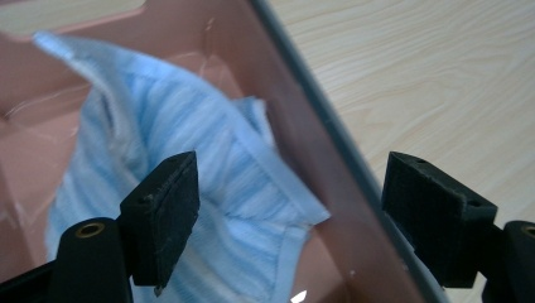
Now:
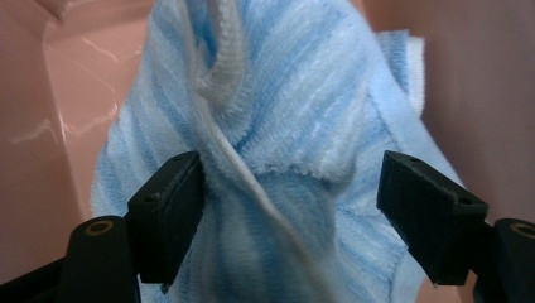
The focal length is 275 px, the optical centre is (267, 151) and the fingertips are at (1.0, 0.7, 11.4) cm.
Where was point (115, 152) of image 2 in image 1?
[62, 204]
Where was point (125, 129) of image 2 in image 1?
[68, 187]
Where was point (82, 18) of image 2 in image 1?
[26, 116]
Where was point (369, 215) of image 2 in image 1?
[250, 216]
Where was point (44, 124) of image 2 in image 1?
[2, 216]
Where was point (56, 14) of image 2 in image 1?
[5, 116]
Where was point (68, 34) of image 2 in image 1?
[15, 129]
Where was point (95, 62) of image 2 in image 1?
[39, 147]
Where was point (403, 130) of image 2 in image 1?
[262, 157]
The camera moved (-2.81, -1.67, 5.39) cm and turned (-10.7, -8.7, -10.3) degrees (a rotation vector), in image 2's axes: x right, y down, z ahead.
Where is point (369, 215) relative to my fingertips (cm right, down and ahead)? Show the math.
Same point in image 1: (250, 216)
Lens distortion: small
Corrected for the turn = (250, 216) rotated by (10.7, 8.7, 10.3) degrees = (285, 163)
Shift in x = 285 - 369 = -84 px
Pixels from centre = 285 - 267 = 18 px
Depth = (focal length * move right - pixels from centre * move ahead) / shift = (275 * (-2.81) - 18 * 5.39) / (-84) = (-772.75 - 97.02) / (-84) = -869.77 / (-84) = 10.4 cm
Right of the camera = (x - centre x) * depth / focal length = (369 - 267) * 10.4 / 275 = 3.9 cm
Down from the camera = (y - centre y) * depth / focal length = (215 - 151) * 10.4 / 275 = 2.4 cm
Offset = (right, down, depth) - fingertips = (3.9, 2.4, 10.4) - (1.0, 0.7, 11.4) = (2.9, 1.7, -1.0) cm
Would closing now pinch that exact spot? maybe
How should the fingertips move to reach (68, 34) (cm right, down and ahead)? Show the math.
Same point in image 1: (15, 129)
Lens distortion: small, but the point shifts too little to triangulate reliably
Estimated depth ≈ 14.8 cm
Right of the camera = (x - centre x) * depth / focal length = (68 - 267) * 14.8 / 275 = -10.7 cm
Down from the camera = (y - centre y) * depth / focal length = (34 - 151) * 14.8 / 275 = -6.3 cm
Offset = (right, down, depth) - fingertips = (-10.7, -6.3, 14.8) - (1.0, 0.7, 11.4) = (-11.7, -7.0, 3.4) cm
Would closing now pinch that exact spot? no
